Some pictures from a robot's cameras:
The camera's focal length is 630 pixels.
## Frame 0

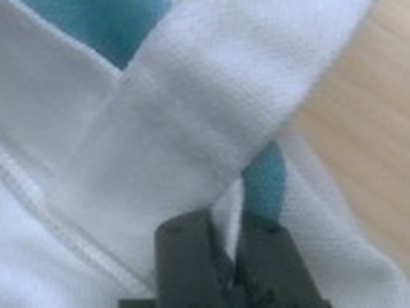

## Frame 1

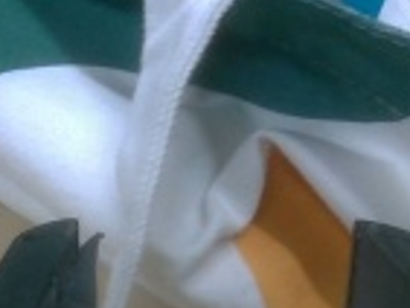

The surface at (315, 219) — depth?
6.1 inches
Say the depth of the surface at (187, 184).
5.9 inches
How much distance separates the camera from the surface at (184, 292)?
5.8 inches
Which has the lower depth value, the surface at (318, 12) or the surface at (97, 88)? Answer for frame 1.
the surface at (318, 12)
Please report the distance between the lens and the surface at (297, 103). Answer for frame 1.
5.8 inches
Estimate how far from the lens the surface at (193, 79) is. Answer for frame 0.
4.5 inches
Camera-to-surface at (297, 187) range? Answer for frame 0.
5.1 inches
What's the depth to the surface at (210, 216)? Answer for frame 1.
5.9 inches
